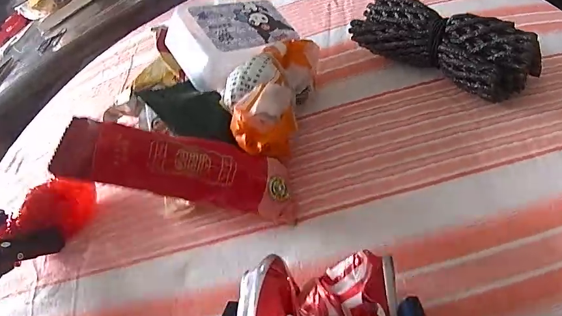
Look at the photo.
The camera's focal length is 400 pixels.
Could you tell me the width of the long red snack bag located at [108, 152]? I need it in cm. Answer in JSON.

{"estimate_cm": 2.9}

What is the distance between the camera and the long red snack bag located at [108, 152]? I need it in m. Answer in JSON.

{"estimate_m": 0.163}

